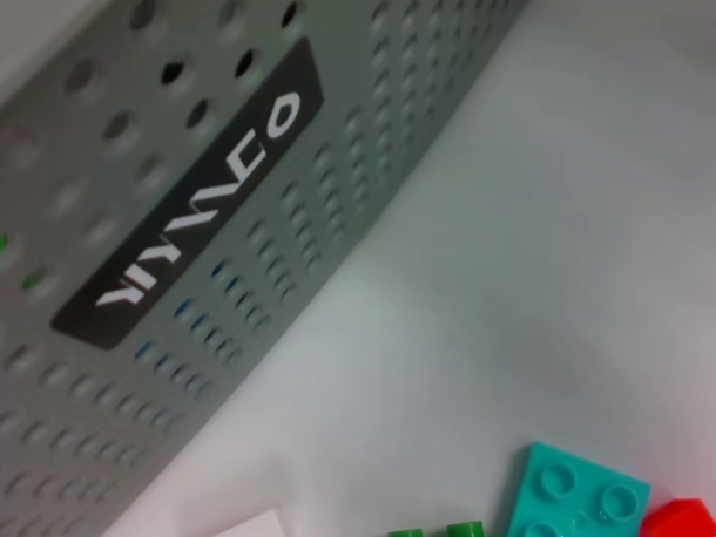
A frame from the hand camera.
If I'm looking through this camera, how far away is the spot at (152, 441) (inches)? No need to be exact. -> 6 in
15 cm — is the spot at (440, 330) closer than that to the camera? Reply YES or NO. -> NO
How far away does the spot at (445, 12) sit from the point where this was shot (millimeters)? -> 157 mm
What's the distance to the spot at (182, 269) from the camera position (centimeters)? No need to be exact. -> 12 cm
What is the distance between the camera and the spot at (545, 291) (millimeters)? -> 211 mm
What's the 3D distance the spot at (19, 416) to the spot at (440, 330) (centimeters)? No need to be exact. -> 13 cm
